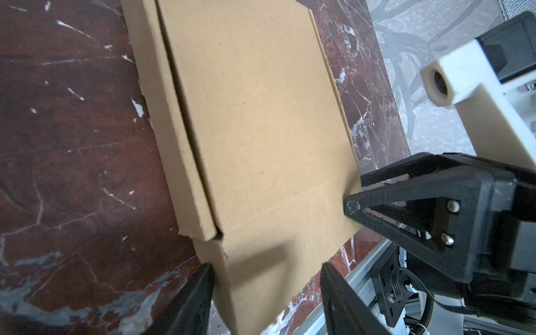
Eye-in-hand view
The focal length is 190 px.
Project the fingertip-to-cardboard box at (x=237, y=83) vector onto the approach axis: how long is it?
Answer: 5.6 cm.
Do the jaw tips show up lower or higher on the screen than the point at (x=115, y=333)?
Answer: Higher.
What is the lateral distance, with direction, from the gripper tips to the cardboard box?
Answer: Left 1.7 cm.
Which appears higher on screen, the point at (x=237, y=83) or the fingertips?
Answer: The point at (x=237, y=83).
